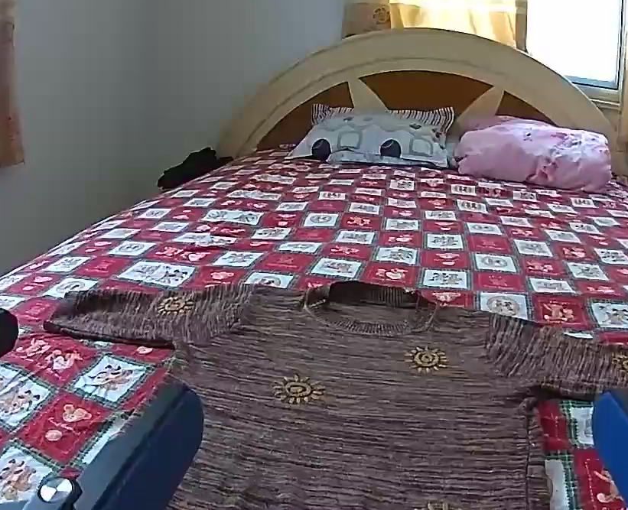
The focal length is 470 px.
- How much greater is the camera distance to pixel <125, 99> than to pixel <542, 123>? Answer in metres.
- 0.50 meters
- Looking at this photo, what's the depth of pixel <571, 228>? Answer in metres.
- 1.05 meters
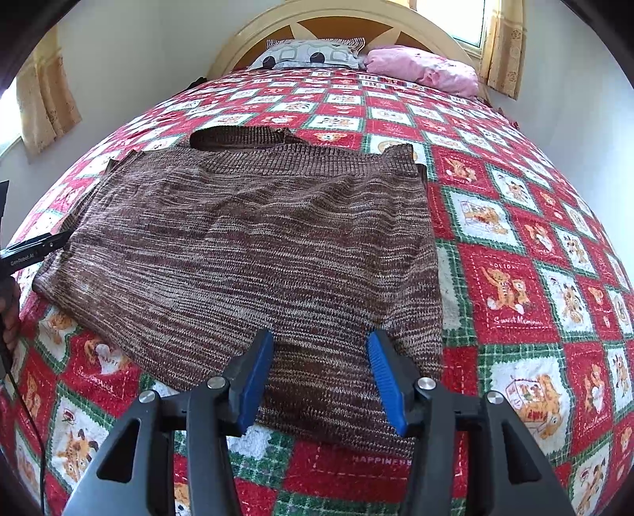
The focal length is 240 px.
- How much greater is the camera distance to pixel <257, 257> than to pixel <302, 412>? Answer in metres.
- 0.05 meters
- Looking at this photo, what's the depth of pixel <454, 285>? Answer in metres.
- 0.15 meters
